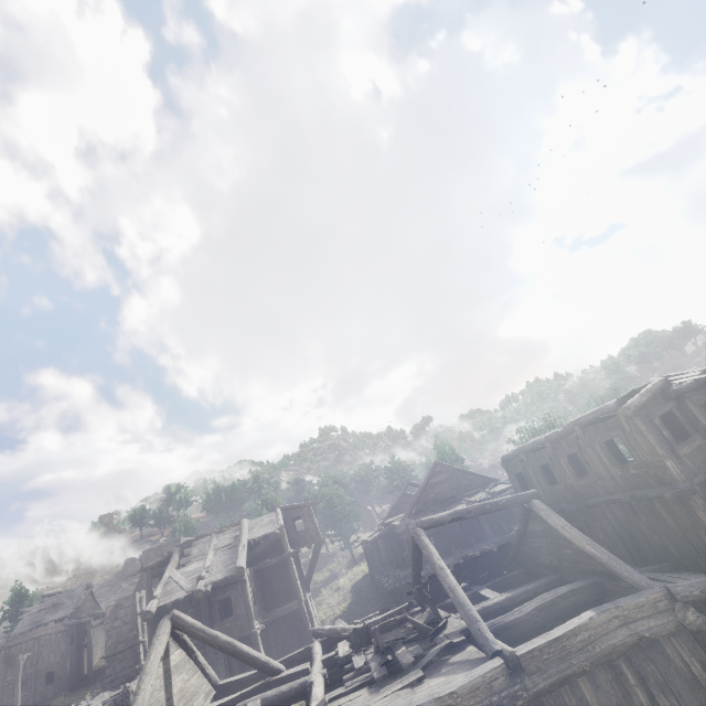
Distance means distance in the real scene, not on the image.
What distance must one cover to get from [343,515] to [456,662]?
35.3m

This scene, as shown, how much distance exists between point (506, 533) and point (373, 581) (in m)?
14.1

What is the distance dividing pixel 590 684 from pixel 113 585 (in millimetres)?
103160

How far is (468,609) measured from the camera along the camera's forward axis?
9.86m

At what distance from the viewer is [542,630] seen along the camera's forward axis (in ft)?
34.3

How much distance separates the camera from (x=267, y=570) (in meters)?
24.2

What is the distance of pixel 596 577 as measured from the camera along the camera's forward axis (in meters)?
11.2

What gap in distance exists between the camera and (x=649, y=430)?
1159 centimetres

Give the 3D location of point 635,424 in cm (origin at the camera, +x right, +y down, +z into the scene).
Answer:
(942, 237, 1175)

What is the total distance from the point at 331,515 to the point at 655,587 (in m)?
37.5

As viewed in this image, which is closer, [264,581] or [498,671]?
[498,671]

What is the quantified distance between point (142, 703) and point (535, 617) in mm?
11153

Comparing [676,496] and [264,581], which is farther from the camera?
[264,581]

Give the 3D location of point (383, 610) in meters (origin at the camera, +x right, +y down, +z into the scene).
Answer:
(1.35, 11.46, 15.70)

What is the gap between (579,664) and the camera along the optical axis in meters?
8.14

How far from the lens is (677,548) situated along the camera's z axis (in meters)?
11.4

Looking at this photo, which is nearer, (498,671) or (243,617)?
(498,671)

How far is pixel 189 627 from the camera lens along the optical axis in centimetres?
1211

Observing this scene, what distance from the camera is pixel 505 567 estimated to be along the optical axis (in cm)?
1659

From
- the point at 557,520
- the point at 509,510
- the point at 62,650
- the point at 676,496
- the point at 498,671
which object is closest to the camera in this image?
the point at 498,671

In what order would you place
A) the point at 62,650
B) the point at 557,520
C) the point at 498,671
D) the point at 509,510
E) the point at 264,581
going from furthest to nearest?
the point at 62,650 → the point at 509,510 → the point at 264,581 → the point at 557,520 → the point at 498,671

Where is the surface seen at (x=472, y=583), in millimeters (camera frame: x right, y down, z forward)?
(5600, 10761, 16516)

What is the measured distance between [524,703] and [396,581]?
17.8 metres
